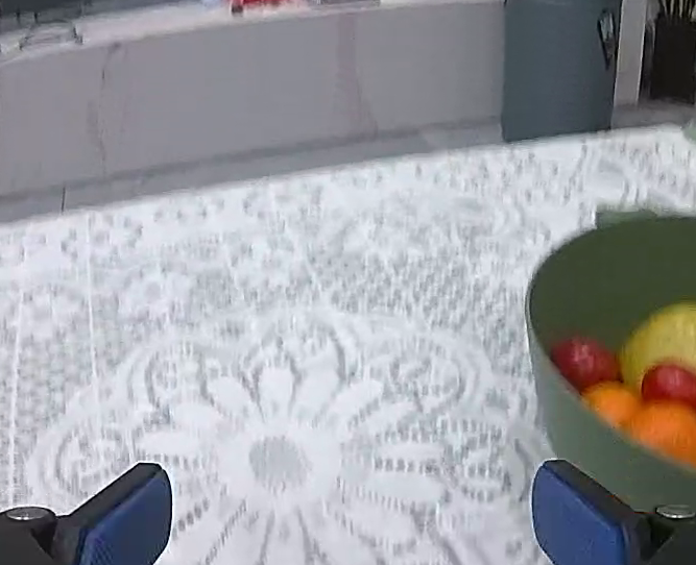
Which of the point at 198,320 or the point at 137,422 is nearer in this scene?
the point at 137,422

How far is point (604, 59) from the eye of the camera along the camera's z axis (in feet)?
4.951

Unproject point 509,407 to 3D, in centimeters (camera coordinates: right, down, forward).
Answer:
(8.0, 6.2, 37.7)

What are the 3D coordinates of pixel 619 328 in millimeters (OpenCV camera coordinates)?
(134, 23, 370)

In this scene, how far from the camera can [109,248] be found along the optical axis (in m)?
0.531

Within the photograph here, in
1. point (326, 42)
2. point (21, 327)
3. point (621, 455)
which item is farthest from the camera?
point (326, 42)

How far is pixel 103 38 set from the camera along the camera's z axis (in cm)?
148.3

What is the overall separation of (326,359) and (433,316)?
7.1cm

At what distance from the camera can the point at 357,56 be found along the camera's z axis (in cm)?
161.9

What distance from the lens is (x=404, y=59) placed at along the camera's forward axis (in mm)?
1648

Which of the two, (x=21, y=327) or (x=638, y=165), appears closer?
(x=21, y=327)

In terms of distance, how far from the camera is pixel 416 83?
1681mm

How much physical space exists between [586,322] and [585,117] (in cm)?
132.6

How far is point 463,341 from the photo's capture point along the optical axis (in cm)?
42.4

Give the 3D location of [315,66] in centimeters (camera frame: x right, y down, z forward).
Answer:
(-6.8, -45.8, 160.5)

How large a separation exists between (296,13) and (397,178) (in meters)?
1.060

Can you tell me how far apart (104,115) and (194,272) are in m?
1.159

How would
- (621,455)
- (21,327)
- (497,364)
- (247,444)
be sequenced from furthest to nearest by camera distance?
(21,327) → (497,364) → (247,444) → (621,455)

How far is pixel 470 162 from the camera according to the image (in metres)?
0.623

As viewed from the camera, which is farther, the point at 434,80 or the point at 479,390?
the point at 434,80

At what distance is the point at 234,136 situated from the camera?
64.26 inches

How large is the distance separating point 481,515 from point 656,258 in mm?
157

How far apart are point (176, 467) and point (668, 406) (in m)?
0.218
